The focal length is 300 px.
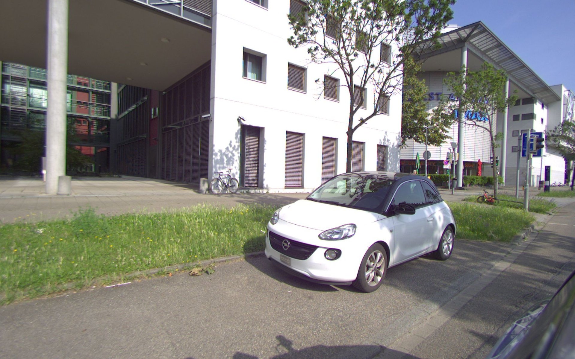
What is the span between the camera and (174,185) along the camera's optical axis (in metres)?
17.0

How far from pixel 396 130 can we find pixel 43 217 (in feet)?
68.6

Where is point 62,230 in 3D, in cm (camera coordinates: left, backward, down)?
(370, -497, 88)

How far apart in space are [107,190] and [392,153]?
1785cm

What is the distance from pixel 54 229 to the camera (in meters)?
5.03

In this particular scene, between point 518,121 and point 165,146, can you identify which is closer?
point 165,146

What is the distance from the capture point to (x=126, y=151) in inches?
1368

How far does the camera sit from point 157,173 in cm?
2449

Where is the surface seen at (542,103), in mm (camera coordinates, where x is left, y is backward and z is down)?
(-49224, -56590, -13340)

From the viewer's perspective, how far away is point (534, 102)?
54.7 metres

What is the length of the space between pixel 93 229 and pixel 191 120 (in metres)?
14.7

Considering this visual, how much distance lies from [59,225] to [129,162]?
3177 centimetres

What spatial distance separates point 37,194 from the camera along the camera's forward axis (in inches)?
381

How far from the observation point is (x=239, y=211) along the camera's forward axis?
22.8 feet

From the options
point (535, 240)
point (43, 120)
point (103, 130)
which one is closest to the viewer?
point (535, 240)

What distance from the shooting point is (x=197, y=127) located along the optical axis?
18.5m

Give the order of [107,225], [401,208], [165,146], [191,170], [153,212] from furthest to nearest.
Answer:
[165,146]
[191,170]
[153,212]
[107,225]
[401,208]

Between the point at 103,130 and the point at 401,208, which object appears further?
the point at 103,130

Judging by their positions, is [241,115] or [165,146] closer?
[241,115]

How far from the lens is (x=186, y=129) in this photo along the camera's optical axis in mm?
19828

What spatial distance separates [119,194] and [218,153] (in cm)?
418

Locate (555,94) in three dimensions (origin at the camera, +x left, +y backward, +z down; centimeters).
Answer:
(-5200, -5691, -1507)

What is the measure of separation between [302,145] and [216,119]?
5.30 metres
